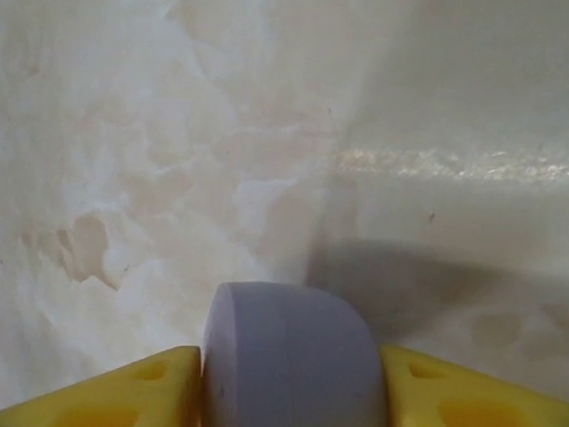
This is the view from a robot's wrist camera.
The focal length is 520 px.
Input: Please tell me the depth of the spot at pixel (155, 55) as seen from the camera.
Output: 15.1 centimetres
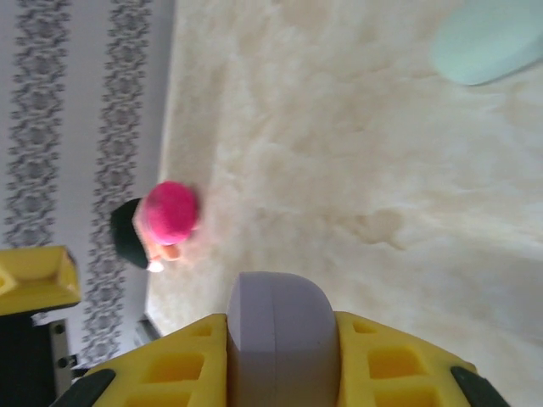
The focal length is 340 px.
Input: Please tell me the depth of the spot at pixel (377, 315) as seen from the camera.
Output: 23.4 centimetres
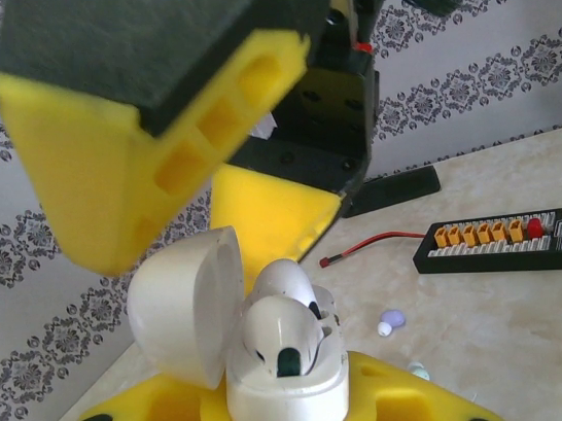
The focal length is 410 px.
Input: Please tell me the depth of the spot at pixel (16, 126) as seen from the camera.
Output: 7.1 centimetres
